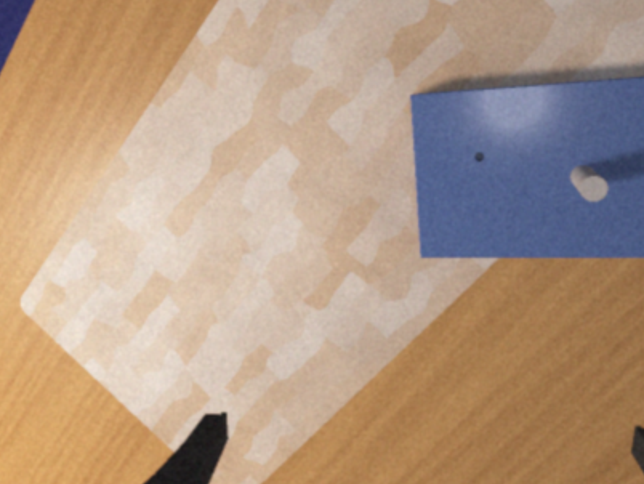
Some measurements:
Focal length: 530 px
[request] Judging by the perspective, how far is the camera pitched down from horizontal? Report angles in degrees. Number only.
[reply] 65
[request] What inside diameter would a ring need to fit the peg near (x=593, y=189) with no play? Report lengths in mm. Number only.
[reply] 11
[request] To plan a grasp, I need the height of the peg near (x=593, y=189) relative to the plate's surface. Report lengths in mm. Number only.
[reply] 29
